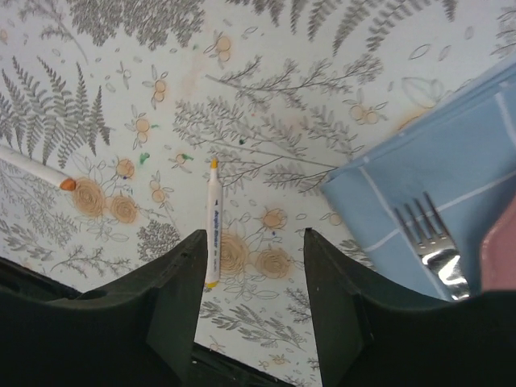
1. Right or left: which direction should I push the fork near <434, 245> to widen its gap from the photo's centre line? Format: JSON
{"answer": "right"}
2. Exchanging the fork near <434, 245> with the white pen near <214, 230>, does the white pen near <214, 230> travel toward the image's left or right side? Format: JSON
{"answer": "right"}
